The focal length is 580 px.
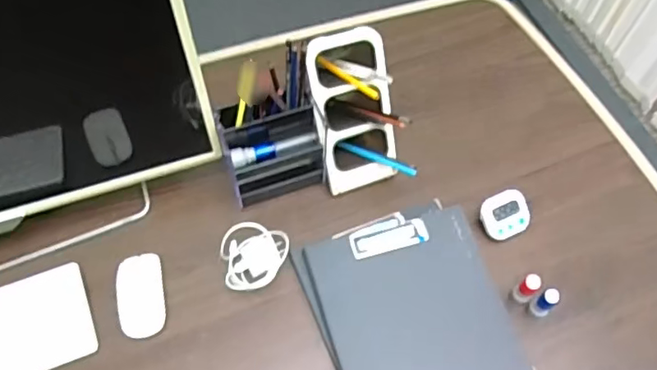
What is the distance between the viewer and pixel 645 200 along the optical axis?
87.5cm

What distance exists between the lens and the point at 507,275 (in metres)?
0.815

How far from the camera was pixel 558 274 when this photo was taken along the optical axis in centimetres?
80.8

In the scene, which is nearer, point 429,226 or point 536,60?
point 429,226

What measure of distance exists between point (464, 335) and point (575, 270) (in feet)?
0.666

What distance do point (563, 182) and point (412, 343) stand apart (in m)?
0.348

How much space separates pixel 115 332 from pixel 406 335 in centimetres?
37.5

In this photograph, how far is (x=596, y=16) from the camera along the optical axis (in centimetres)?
191.1

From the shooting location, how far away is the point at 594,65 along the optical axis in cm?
198.1

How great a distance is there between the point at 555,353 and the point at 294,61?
51.9cm

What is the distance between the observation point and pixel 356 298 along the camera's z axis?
765 millimetres

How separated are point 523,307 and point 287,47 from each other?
47.2 cm

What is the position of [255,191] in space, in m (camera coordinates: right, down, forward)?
(-0.107, 0.009, 0.847)

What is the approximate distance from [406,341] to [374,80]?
344mm

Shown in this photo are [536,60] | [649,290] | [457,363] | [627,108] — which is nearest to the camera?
[457,363]

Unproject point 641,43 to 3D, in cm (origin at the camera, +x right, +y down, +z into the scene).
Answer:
(94.8, -42.9, 174.8)

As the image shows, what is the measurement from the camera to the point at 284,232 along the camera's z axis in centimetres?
80.0

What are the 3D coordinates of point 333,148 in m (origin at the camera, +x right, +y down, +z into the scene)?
(0.006, -0.052, 0.815)

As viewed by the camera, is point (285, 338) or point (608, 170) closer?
point (285, 338)

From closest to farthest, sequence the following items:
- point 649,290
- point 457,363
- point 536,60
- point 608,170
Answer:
point 457,363, point 649,290, point 608,170, point 536,60

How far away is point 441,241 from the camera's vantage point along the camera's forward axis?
80.7cm

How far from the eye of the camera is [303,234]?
809mm
